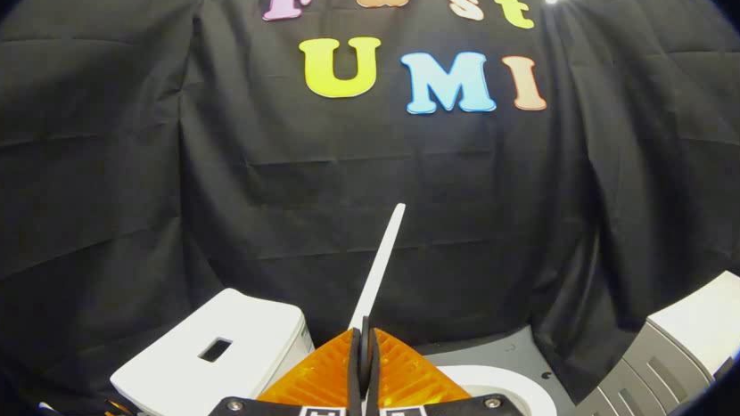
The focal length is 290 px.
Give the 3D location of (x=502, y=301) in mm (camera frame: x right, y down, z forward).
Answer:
(626, 508, 1221)

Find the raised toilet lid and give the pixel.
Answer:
(382,263)

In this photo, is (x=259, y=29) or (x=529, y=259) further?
(x=529, y=259)

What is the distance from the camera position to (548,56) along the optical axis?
102.5cm

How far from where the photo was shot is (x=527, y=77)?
40.82 inches

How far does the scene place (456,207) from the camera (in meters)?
1.13

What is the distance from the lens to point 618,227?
83.1 centimetres

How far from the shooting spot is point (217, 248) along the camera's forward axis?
1070mm

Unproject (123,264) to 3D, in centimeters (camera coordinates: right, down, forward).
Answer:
(-82.7, 21.6, 70.5)

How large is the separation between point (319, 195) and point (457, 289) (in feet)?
2.44

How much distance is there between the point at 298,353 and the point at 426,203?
81.4 centimetres

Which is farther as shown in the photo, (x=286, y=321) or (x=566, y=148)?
(x=566, y=148)

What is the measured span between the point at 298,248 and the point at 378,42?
39.91 inches

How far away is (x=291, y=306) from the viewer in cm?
56.1

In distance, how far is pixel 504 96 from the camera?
1049 millimetres

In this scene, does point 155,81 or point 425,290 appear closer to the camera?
point 155,81

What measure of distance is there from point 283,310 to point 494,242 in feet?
3.09

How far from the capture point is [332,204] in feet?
3.63
